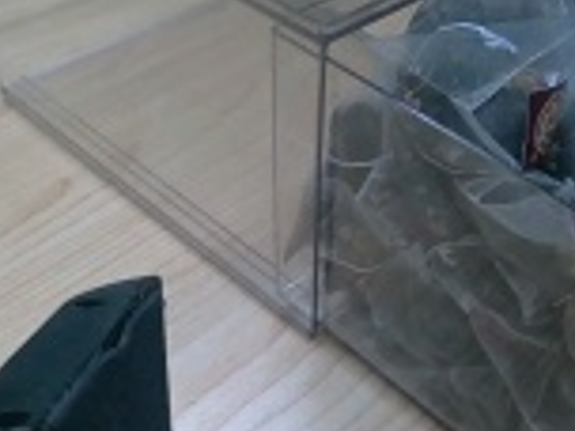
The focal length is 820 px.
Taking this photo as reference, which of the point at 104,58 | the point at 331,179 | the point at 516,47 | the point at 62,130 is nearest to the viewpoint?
the point at 516,47

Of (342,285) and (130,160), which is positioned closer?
(342,285)

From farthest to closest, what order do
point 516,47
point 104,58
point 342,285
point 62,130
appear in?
point 62,130
point 104,58
point 342,285
point 516,47

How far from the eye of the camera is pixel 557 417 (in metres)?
0.198

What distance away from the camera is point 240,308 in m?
0.275

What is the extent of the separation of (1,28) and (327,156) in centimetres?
17.1

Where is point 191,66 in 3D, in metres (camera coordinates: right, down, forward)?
(-0.027, -0.042, 0.238)

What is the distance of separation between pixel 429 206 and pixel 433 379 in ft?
0.193

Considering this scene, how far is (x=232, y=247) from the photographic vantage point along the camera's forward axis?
0.893 ft

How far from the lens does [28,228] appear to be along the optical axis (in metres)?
0.300

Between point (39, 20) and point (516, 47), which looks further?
point (39, 20)

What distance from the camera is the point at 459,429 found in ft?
0.758

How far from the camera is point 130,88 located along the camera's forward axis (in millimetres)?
272

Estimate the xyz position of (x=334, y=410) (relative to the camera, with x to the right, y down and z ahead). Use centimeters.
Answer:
(1.5, 5.9, 24.4)

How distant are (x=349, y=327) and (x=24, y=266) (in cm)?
11.6

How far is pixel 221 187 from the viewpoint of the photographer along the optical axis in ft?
0.847

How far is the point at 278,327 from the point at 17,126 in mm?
150

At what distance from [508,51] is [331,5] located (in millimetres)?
44

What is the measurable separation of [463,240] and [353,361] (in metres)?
0.077

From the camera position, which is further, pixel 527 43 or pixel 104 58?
pixel 104 58

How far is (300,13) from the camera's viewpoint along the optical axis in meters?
0.197

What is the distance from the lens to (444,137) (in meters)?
0.183

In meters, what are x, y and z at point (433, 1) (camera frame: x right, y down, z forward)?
(0.038, -0.055, 0.216)
